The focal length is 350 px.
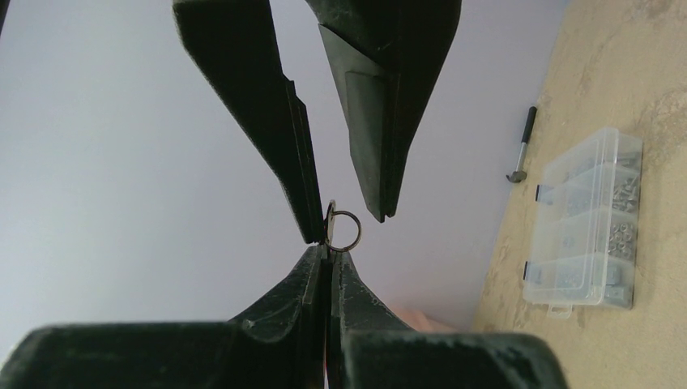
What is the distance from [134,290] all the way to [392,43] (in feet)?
2.845

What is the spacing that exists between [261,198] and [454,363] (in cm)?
74.6

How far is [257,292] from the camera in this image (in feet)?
2.490

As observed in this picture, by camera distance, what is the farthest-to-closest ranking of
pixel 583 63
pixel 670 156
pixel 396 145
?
pixel 583 63 > pixel 670 156 > pixel 396 145

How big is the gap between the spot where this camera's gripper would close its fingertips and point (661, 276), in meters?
0.343

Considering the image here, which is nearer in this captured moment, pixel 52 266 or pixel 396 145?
pixel 396 145

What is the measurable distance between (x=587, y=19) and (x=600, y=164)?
15.04 inches

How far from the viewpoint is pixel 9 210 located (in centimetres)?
78.0

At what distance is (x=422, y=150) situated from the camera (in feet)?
2.446

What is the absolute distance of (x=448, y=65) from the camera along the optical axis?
0.741 m

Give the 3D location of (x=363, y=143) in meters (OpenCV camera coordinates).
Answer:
(0.005, -0.020, 0.128)

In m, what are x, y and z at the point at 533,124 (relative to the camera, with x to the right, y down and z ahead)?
(0.380, -0.150, 0.711)

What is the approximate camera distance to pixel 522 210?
0.648m

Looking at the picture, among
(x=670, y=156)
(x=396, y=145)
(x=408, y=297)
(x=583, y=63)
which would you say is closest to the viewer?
(x=396, y=145)

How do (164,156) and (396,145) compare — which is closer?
(396,145)

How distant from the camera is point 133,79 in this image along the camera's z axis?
0.757m

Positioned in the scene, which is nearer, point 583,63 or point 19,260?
point 583,63

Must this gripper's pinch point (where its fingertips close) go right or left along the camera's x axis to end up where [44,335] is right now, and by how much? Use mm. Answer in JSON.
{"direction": "left", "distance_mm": 21}

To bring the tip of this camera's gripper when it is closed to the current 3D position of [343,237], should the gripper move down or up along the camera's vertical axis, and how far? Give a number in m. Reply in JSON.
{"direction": "down", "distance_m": 0.061}

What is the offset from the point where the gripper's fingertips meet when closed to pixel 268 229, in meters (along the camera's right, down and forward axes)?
(-0.165, 0.045, 0.604)

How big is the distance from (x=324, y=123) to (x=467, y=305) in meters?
0.496

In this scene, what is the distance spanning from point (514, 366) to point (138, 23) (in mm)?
957

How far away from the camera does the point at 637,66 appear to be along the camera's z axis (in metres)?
0.438

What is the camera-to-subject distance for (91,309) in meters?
0.774

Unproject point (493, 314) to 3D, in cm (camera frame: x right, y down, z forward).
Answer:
(26.7, 21.6, 63.7)

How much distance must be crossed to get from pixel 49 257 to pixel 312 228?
3.077 feet

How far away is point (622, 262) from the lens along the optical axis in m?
0.348
